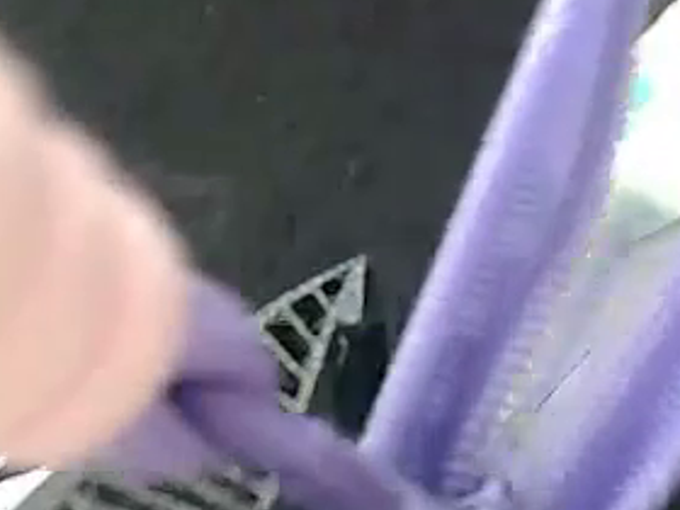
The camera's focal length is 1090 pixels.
lens-to-point at (x=207, y=112) distance - 37 cm
range to the point at (x=299, y=214) - 35 cm
the point at (x=287, y=205) camera distance - 35 cm
